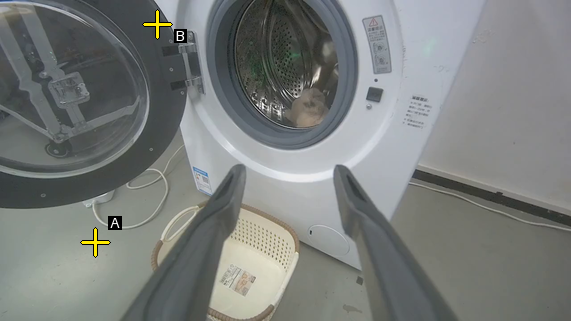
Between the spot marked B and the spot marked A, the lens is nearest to the spot marked B.
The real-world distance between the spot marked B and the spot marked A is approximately 66.1 centimeters.
